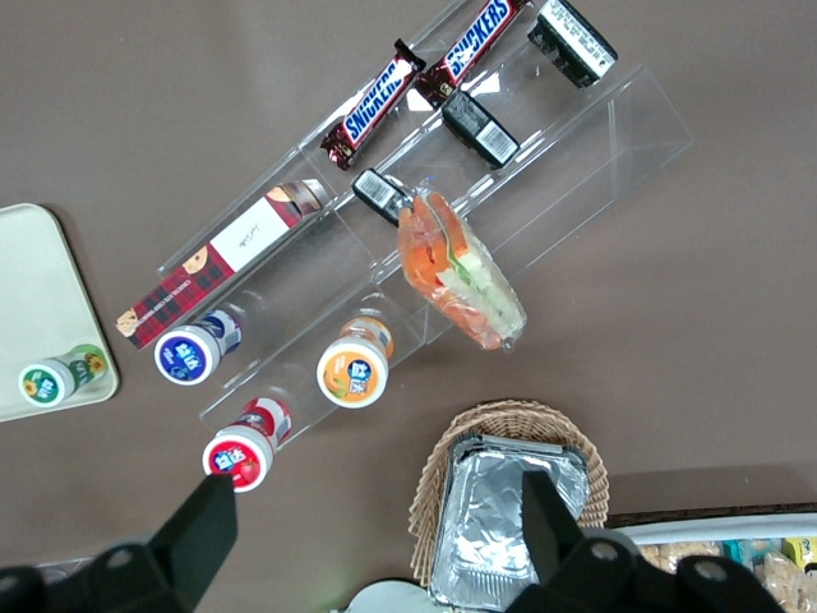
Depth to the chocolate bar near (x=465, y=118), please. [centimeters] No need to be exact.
42 centimeters
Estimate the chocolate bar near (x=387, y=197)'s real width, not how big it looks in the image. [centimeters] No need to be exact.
3 centimeters
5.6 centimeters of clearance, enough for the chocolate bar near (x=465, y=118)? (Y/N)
Y
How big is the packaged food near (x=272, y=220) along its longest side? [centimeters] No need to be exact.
26 centimeters
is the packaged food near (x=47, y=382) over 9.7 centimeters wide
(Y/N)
N
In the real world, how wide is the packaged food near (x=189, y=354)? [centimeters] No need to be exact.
5 centimeters
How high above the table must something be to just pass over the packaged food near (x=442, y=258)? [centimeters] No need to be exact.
26 centimeters
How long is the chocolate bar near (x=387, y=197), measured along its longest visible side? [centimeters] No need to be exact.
5 centimeters
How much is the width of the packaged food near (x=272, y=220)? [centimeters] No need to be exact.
4 centimeters
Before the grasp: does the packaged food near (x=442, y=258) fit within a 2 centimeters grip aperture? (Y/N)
N
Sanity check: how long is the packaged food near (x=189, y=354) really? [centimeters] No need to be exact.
9 centimeters
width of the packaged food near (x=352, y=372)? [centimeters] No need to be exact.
5 centimeters
